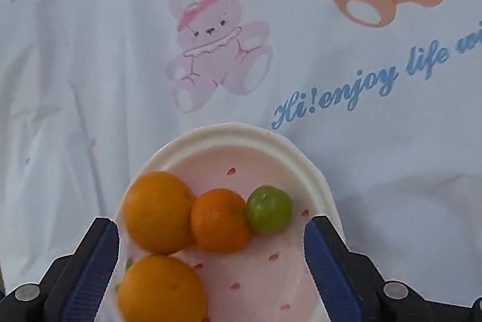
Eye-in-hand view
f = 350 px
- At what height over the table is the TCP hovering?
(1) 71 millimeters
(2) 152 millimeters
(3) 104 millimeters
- (3)
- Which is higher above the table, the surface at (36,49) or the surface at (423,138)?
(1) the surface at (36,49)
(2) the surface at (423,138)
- (1)
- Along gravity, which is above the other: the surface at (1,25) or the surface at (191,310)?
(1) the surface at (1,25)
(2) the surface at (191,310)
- (1)
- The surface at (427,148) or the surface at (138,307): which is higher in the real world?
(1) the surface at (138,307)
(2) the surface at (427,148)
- (1)
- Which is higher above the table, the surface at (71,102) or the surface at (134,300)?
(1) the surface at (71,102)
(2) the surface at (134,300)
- (2)
